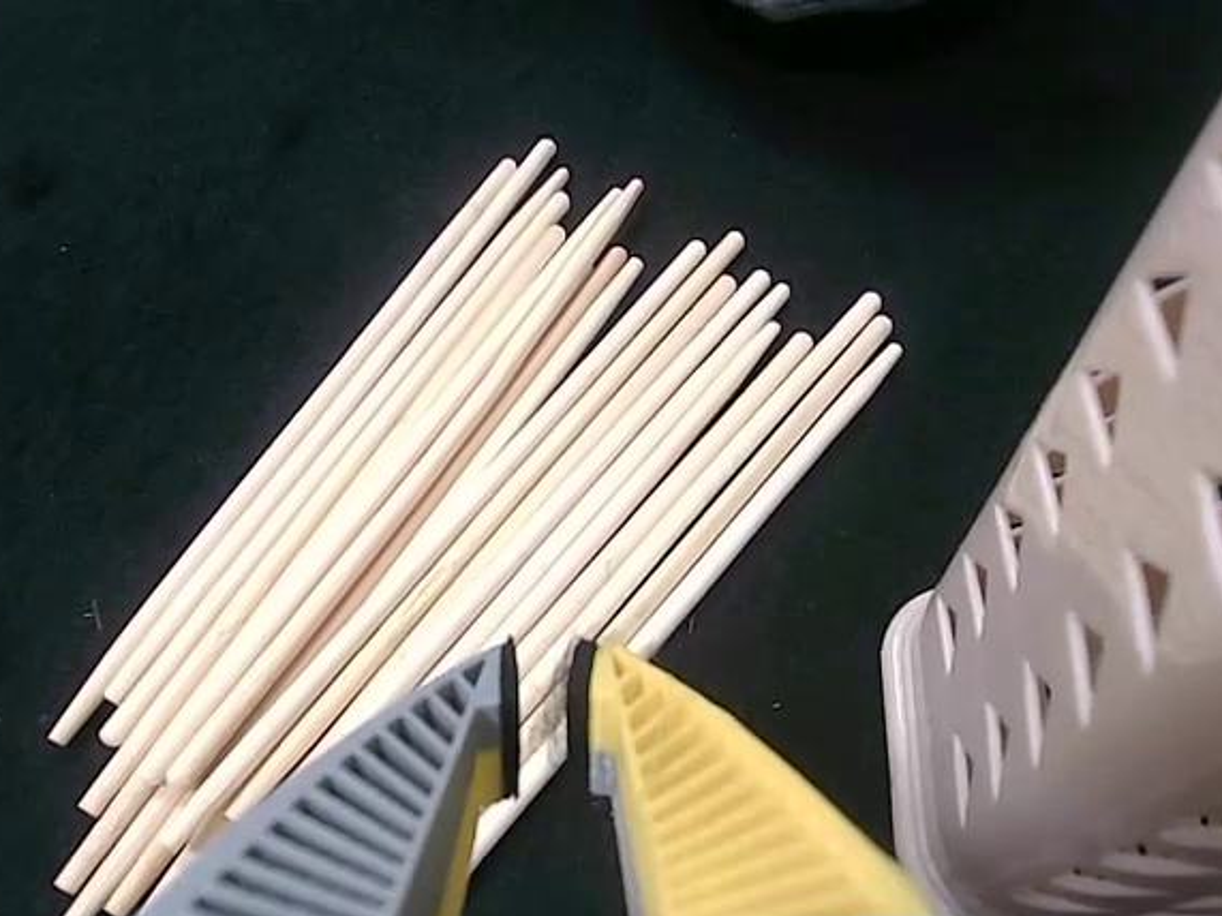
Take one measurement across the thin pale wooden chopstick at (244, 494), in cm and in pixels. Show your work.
Actual size ≈ 19.6 cm
Edges: (54, 739), (506, 158)
Apparent size = √((506 − 54)² + (739 − 158)²) = 736 px
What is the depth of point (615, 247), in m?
0.274
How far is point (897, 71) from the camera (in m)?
0.309
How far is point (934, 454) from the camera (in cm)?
23.7
